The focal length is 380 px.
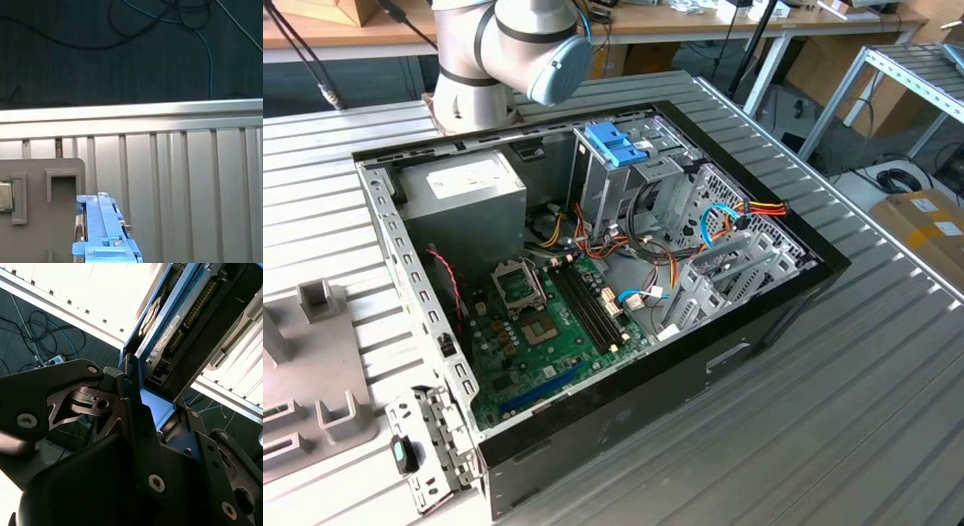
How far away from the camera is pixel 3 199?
1.404ft

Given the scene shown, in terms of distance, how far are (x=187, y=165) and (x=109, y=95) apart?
86.7cm

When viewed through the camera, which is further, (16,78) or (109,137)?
(16,78)

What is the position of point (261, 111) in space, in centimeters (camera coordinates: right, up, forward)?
(16.7, 2.5, 52.2)

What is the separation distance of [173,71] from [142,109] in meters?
0.932

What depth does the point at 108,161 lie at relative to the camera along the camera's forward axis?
1.566ft

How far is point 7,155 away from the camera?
1.471 ft

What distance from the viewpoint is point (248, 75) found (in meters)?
1.455

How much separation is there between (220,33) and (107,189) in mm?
1108

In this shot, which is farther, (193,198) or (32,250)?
(193,198)

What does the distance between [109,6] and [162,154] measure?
3.214 ft

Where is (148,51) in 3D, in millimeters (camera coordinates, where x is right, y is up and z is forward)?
(56, 281, 1374)

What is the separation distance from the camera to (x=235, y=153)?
20.23 inches

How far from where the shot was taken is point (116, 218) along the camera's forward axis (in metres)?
0.174

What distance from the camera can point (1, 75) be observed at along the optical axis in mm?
1254

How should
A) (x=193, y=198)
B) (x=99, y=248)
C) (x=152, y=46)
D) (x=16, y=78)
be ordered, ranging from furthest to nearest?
(x=152, y=46) > (x=16, y=78) > (x=193, y=198) > (x=99, y=248)

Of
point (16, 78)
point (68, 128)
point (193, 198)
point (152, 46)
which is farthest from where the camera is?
point (152, 46)

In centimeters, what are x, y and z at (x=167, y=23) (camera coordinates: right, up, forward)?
(12.5, 38.3, 139.3)

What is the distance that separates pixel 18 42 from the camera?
127.1 cm

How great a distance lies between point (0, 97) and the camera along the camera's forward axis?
4.103 ft

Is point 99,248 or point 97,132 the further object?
point 97,132

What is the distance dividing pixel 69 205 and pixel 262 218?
0.825 ft

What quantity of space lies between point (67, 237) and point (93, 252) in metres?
0.341
